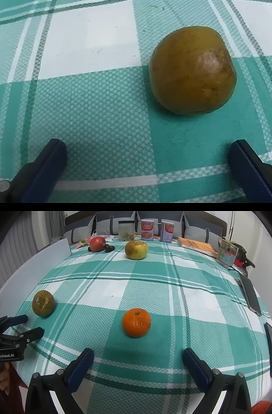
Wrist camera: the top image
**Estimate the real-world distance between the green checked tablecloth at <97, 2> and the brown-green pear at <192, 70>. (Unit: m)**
0.132

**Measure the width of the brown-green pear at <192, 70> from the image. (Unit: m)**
0.042

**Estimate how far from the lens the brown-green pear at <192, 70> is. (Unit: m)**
0.093

